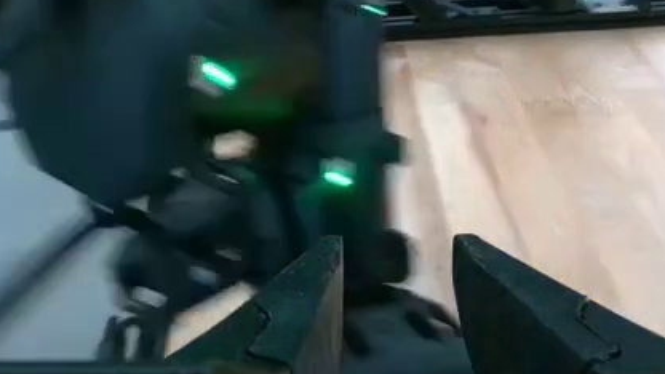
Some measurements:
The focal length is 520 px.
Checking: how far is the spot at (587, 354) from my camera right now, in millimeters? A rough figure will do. about 59 mm
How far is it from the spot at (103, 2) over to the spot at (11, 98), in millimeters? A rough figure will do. about 42 mm
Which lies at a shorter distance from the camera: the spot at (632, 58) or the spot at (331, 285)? the spot at (331, 285)
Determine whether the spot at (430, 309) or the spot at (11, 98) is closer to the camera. the spot at (11, 98)
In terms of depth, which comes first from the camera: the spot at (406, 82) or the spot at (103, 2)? the spot at (103, 2)
